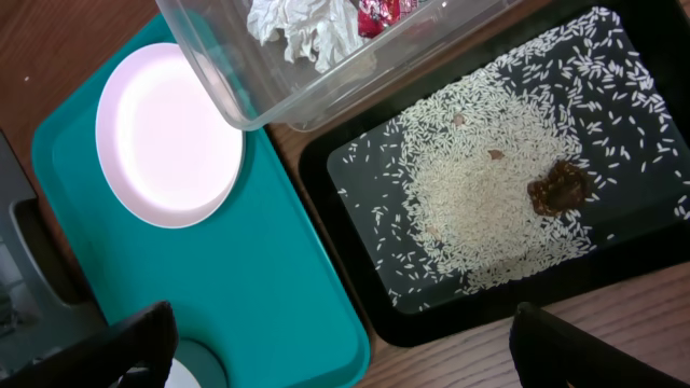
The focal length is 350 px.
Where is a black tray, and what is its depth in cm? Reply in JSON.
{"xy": [654, 23], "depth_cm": 23.8}
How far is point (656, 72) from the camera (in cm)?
24.1
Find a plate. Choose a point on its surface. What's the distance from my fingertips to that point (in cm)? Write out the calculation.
Where the fingertips would meet: at (341, 321), depth ≈ 9.5 cm
Plate: at (168, 144), depth ≈ 37.2 cm
Forward = object depth − fingertip depth = 37.2 − 9.5 = 27.7 cm
Right of the fingertips ≈ -18.5 cm
Down from the fingertips ≈ -8.6 cm
Distance = √(forward² + right² + down²) = √(27.7² + (-18.5)² + (-8.6)²) = 34.4 cm
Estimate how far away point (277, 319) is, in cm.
36.0
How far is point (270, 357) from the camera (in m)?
0.369
